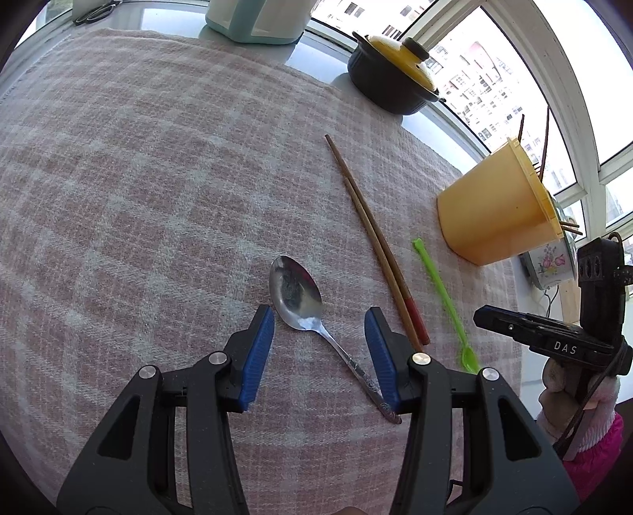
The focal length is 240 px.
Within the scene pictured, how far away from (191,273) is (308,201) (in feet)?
0.343

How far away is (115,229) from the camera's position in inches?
4.40

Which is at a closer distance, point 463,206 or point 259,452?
point 259,452

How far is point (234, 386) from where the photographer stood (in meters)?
0.067

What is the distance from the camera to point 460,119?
0.519 metres

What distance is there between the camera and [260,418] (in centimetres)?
11.7

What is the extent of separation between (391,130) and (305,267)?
0.256m

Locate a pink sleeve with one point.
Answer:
[599, 461]

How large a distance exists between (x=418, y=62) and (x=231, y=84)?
27.9cm

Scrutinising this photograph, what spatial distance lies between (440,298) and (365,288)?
104mm

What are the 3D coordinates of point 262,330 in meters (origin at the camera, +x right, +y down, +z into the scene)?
(-0.023, 0.033, 0.096)

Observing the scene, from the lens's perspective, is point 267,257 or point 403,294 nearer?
point 267,257

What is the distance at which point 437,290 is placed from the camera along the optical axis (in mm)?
232

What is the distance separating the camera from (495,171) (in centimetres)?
20.4

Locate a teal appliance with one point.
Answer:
(253, 20)

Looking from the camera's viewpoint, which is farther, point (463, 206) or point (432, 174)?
point (432, 174)

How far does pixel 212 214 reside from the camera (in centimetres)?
14.8

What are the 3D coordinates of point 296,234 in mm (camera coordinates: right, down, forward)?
(-15, -11, 174)

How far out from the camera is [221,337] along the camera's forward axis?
0.126m

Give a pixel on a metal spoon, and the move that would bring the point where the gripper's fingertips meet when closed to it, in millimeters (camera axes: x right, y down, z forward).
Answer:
(297, 293), offset (-12, -8, 20)

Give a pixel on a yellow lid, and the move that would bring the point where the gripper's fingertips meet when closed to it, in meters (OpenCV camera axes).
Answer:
[397,55], offset (0.117, -0.317, 0.126)
